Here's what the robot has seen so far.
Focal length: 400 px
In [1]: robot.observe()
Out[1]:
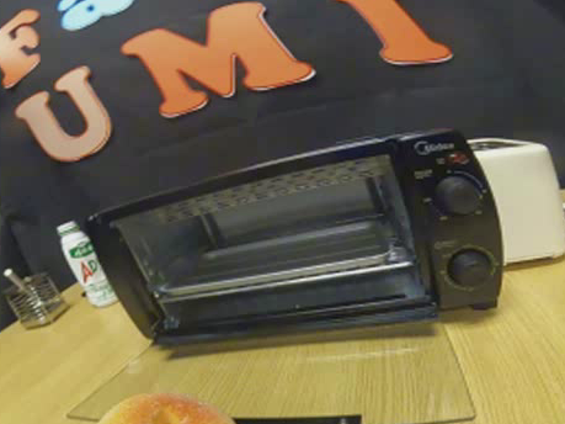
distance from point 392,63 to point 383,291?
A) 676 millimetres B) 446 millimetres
A) 676 millimetres
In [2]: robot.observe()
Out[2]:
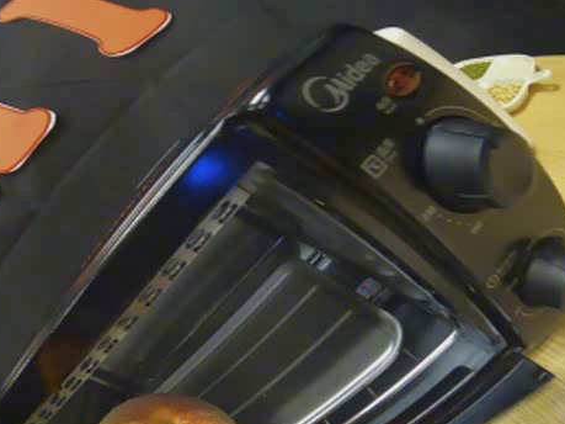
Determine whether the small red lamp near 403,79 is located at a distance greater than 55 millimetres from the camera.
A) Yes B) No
A) Yes
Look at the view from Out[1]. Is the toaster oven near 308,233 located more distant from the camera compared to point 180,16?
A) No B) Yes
A) No
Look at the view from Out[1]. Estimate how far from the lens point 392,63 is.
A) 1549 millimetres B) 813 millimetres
B) 813 millimetres
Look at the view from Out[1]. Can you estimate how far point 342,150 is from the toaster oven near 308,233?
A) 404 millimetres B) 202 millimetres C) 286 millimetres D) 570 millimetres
B) 202 millimetres
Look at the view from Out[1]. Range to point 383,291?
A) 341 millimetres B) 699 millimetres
A) 341 millimetres
